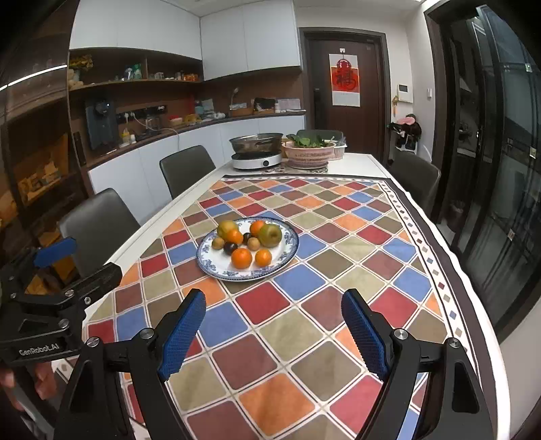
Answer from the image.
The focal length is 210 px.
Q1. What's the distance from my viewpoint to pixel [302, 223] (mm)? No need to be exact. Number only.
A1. 514

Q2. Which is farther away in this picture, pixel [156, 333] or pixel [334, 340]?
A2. pixel [334, 340]

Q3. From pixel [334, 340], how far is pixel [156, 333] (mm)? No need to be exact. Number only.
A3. 249

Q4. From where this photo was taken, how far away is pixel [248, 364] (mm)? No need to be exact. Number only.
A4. 234

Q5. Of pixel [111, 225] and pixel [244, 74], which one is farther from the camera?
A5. pixel [244, 74]

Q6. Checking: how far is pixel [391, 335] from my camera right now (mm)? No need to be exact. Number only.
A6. 72

